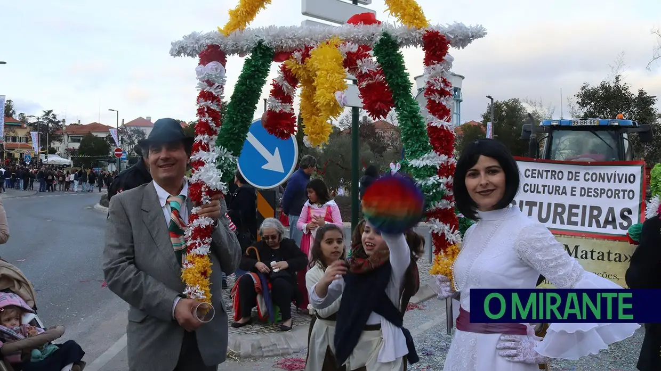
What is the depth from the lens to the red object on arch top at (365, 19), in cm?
307.0
